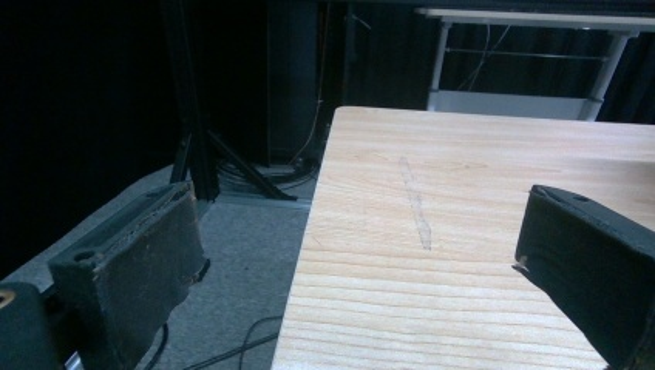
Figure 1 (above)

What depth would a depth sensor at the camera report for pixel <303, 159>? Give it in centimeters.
146 cm
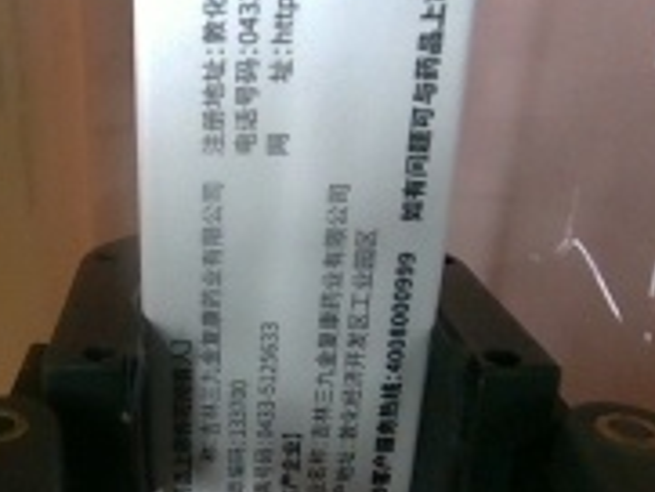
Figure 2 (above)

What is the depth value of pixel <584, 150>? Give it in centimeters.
18 cm
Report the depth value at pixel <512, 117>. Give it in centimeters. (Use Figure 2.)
18 cm
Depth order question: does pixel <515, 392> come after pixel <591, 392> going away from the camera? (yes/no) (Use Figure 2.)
no
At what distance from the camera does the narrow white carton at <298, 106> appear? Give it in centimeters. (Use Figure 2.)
8 cm
